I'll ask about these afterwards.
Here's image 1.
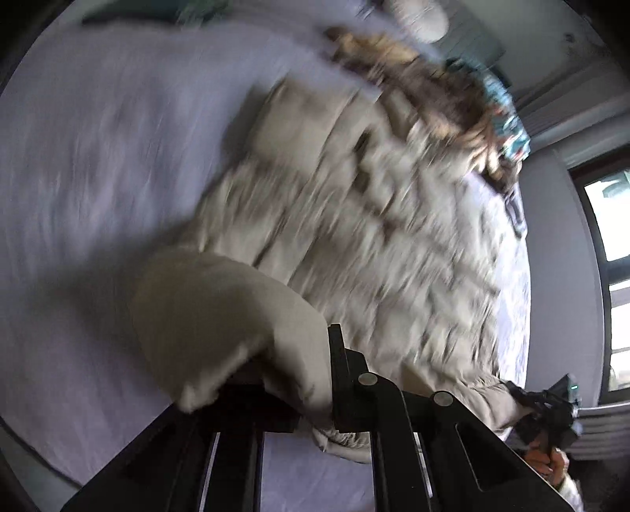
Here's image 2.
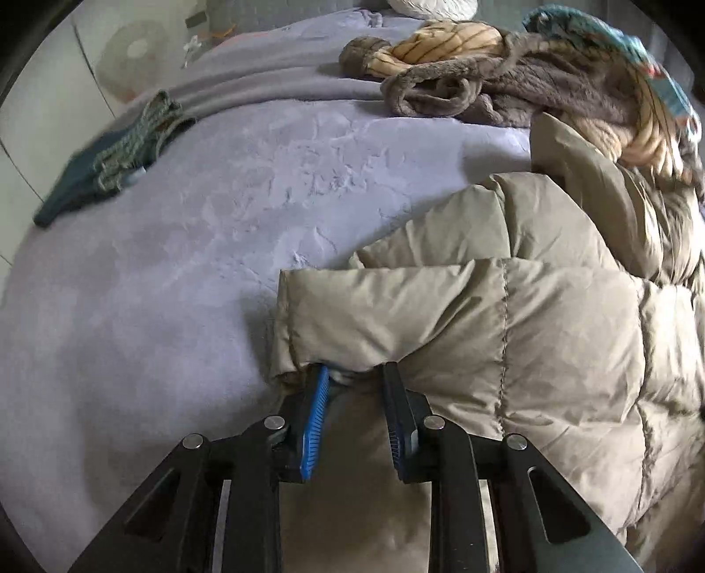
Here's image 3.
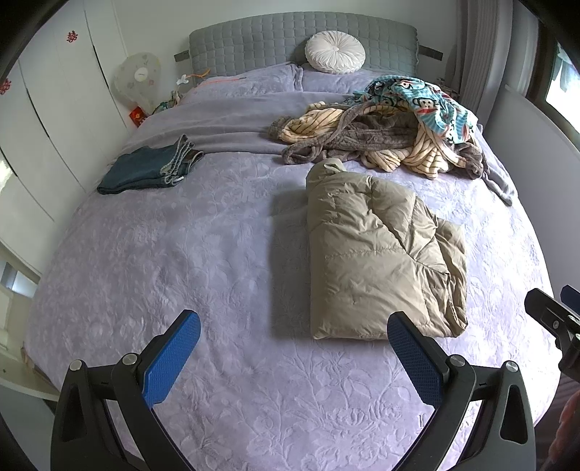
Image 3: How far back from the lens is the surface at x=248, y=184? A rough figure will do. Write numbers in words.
twenty-three inches

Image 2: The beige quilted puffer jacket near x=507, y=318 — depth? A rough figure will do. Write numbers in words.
four inches

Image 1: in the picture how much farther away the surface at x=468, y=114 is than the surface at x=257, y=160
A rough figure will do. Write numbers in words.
eight inches

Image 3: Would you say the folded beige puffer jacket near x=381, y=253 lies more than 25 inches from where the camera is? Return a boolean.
false

